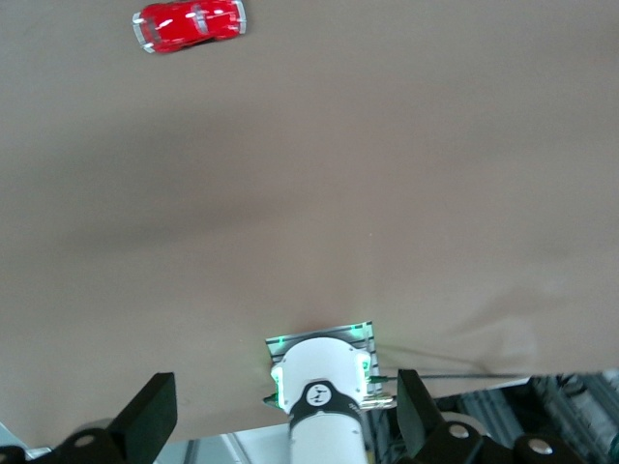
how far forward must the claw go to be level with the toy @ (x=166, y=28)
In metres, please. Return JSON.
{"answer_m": 0.257}

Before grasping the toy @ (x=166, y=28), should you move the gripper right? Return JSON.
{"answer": false}

